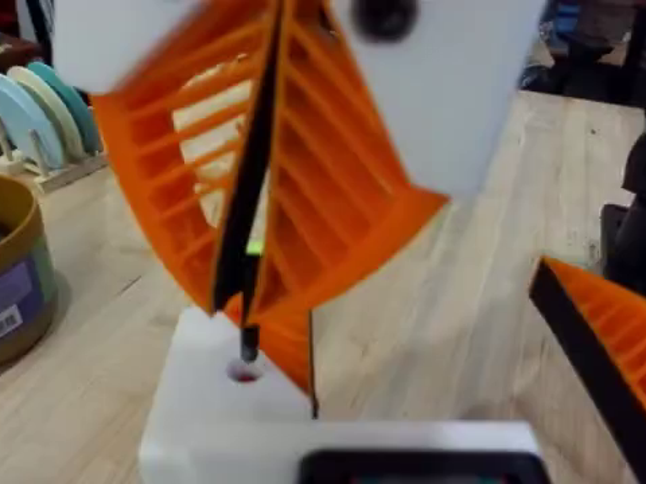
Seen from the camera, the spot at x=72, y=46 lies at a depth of 11.1 cm.
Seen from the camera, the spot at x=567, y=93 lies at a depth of 166.1 cm.
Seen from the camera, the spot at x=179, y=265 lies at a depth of 13.1 cm.
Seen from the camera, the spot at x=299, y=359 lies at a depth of 13.8 cm.
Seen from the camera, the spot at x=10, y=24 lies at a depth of 291.1 cm.
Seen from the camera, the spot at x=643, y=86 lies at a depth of 155.9 cm.
